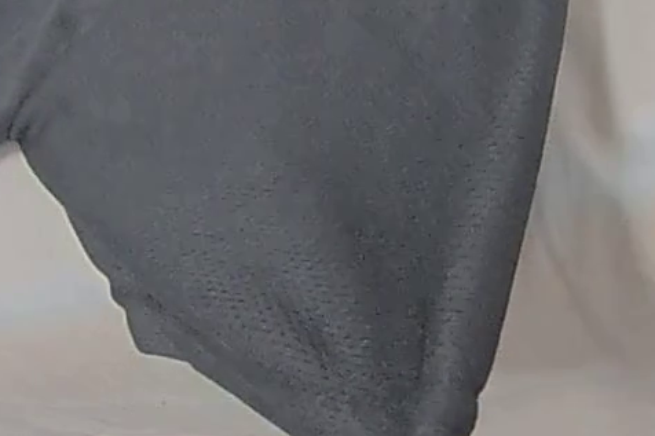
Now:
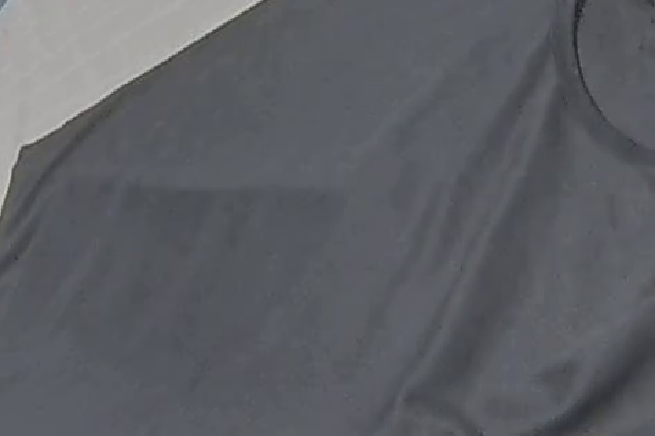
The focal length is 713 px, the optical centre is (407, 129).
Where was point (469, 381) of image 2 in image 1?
out of view
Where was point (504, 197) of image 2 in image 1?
out of view
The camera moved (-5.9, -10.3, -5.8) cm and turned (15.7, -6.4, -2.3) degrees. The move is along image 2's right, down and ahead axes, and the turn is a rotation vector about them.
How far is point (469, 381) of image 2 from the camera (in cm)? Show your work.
Same point in image 1: out of view, so can't triangulate
Depth ≈ 26.4 cm
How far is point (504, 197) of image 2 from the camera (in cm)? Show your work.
Same point in image 1: out of view, so can't triangulate
Depth ≈ 31.3 cm
